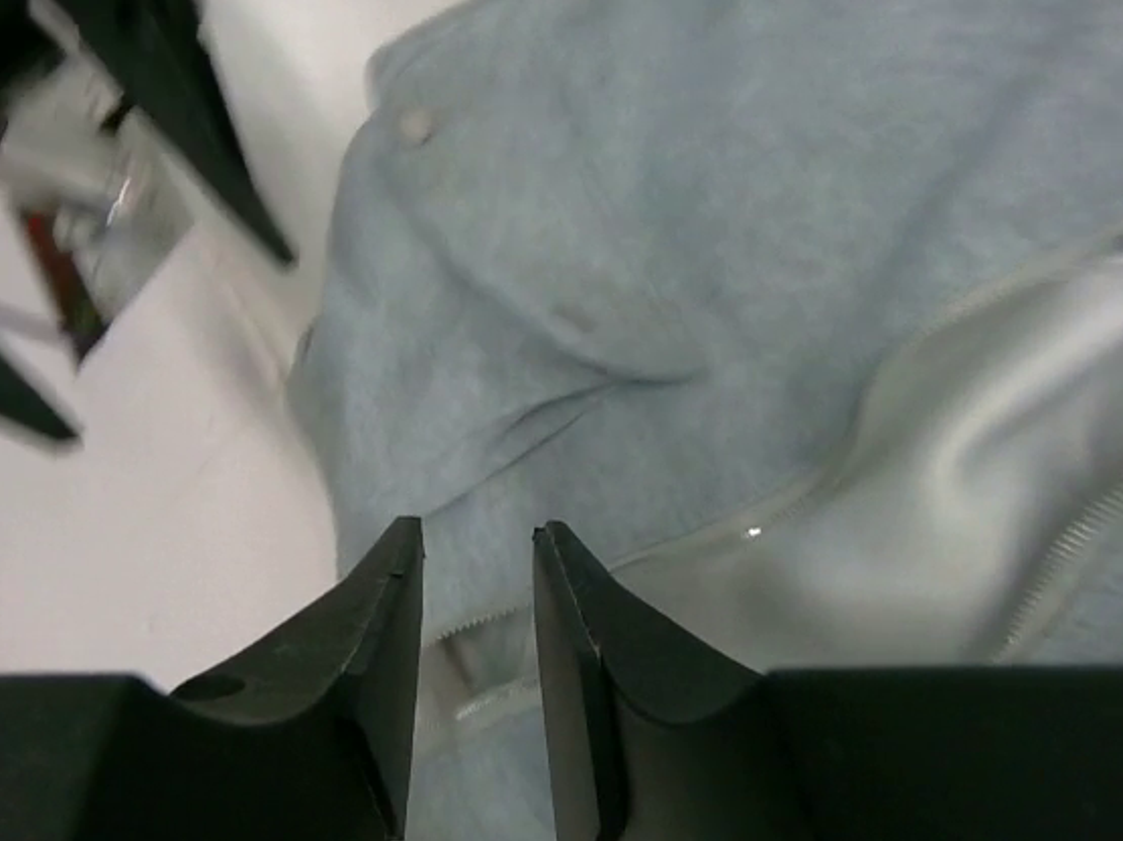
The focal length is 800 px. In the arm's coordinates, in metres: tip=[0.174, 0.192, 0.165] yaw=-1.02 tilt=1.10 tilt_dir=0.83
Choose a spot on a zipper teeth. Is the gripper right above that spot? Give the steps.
Zipper teeth: pixel (1077, 528)
Where the gripper would land: (678, 547)
Error right in the picture ~ 0.111 m
Error up in the picture ~ 0.003 m
Picture right, in the arm's axes = (cos(yaw), sin(yaw)) = (cos(-1.02), sin(-1.02)) = (0.523, -0.852)
Picture up, in the arm's axes = (-sin(yaw), cos(yaw)) = (0.852, 0.523)
Move = error right * picture right + error up * picture up = 0.111 * (0.523, -0.852) + 0.003 * (0.852, 0.523) = (0.061, -0.093) m
Target = tip + move = (0.174, 0.192) + (0.061, -0.093) = (0.235, 0.099) m
Length of the move = sqrt(0.061**2 + (-0.093)**2) = 0.111 m
Lined up (within 0.02 m)? 0.111 >= 0.02, so no
